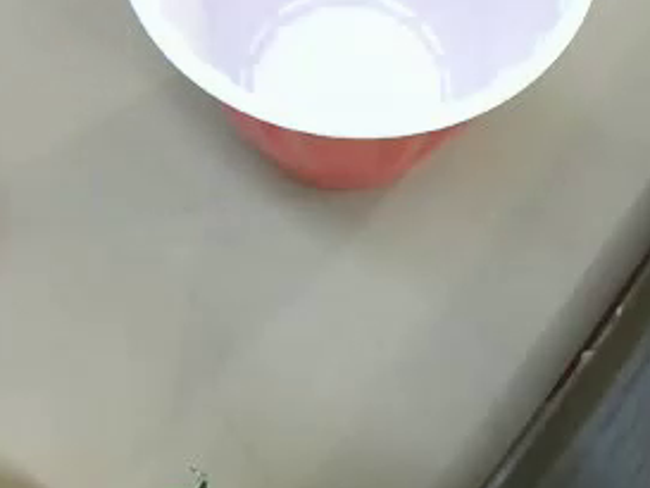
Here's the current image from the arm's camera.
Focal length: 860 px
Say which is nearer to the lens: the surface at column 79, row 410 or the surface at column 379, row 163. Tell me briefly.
Going with the surface at column 379, row 163.
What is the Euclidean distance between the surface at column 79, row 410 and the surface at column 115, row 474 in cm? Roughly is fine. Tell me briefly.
Roughly 2 centimeters in a straight line.
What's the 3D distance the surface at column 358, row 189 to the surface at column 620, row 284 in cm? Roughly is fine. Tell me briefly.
Around 9 centimeters.
